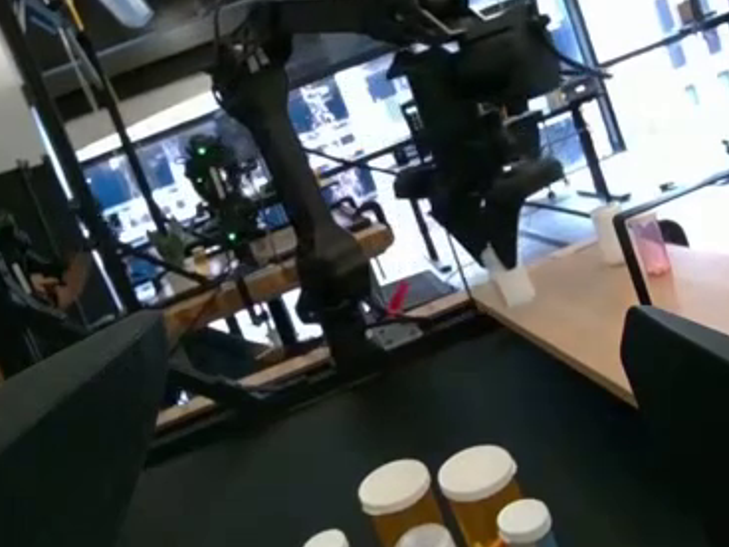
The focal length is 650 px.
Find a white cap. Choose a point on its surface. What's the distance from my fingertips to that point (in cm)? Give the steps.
Where the fingertips would meet: at (415, 349), depth ~ 10.9 cm
White cap: at (478, 472), depth ~ 36.9 cm
Ahead = object depth - fingertip depth = 36.9 - 10.9 = 26.0 cm
Right of the fingertips ~ 6.2 cm
Down from the fingertips ~ 11.5 cm
Straight-line distance = sqrt(ahead**2 + right**2 + down**2) = sqrt(26.0**2 + 6.2**2 + 11.5**2) = 29.1 cm
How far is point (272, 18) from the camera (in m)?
0.675
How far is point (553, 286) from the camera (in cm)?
69.0
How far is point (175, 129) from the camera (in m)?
3.805
